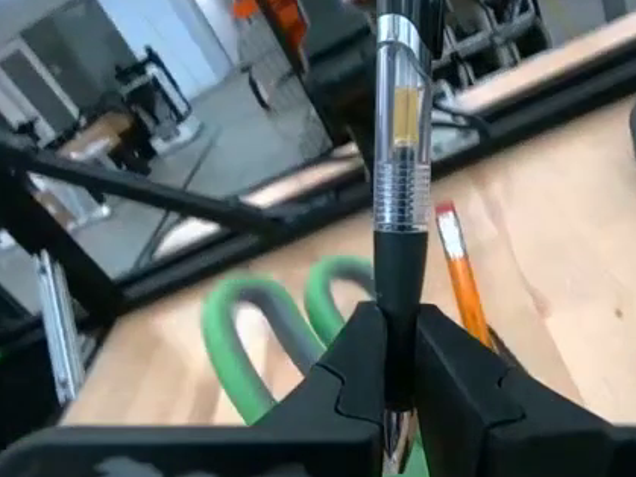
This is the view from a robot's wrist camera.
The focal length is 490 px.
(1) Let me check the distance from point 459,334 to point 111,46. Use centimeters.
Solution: 554.9 cm
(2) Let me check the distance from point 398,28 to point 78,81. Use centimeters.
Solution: 555.1 cm
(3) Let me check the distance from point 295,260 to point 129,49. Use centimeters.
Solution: 516.2 cm
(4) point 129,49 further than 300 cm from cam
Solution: yep
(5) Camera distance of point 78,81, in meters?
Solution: 4.898 m
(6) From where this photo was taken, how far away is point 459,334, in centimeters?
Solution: 8.6 cm
